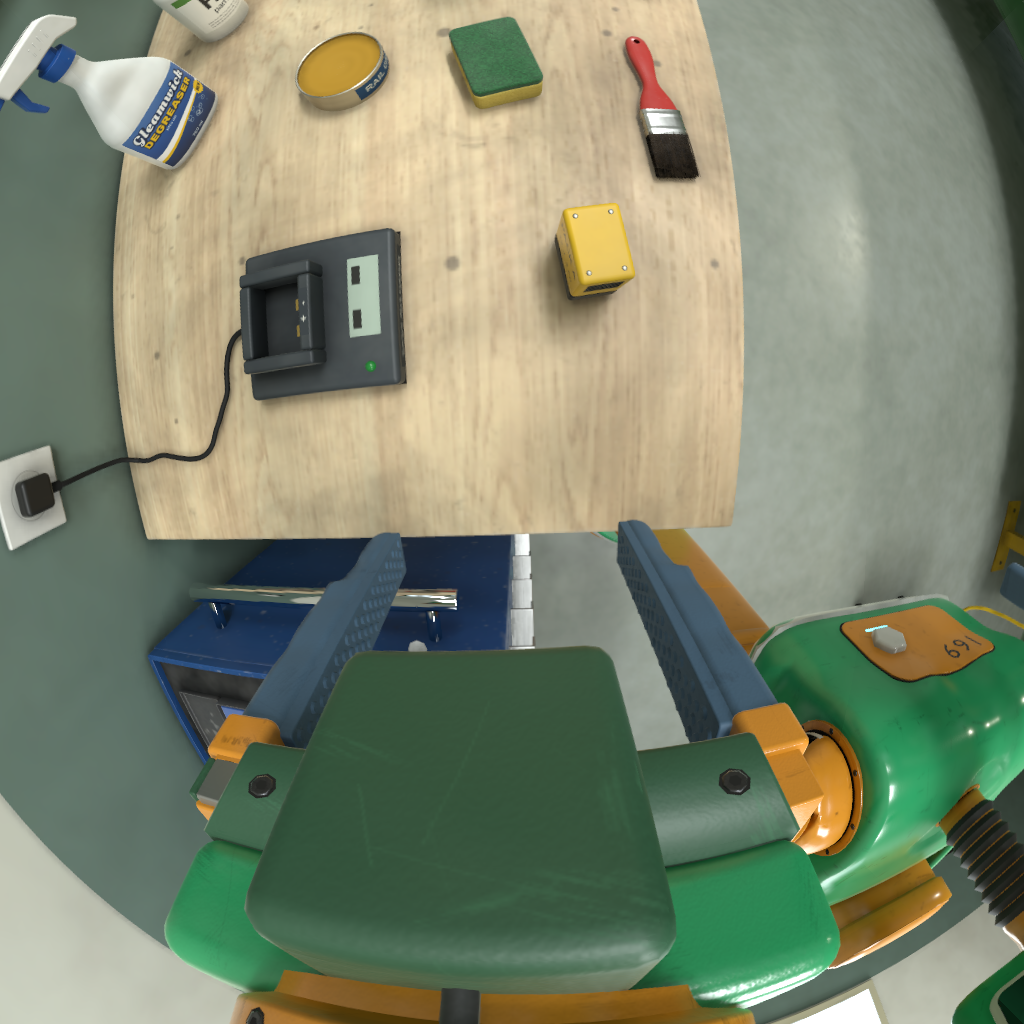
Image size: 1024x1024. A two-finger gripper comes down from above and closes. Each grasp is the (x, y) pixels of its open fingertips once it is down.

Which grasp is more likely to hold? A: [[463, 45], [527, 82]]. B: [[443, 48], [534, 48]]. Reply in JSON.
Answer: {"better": "B", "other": "too_narrow"}

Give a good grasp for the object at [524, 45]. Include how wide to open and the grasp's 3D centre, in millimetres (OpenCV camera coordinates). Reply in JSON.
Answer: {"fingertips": [[451, 78], [539, 57]], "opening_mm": 86, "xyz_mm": [-15, -418, 277]}

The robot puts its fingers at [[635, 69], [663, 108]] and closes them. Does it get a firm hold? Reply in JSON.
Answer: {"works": false, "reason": "too_narrow"}

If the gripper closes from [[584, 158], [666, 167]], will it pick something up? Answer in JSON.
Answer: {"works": false, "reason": "finger_hits_object"}

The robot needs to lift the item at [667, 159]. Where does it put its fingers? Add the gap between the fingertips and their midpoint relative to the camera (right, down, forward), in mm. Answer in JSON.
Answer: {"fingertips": [[624, 103], [681, 104]], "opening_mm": 58, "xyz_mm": [134, -387, 289]}

